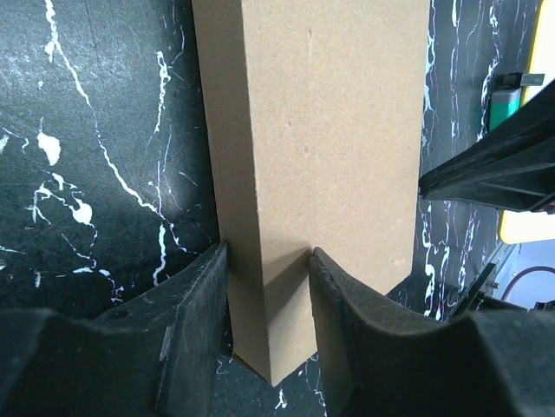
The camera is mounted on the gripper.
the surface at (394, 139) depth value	18.0 cm
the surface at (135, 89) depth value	11.3 cm
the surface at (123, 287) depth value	12.3 cm
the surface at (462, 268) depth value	43.5 cm
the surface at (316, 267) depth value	12.0 cm
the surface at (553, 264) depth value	65.4 cm
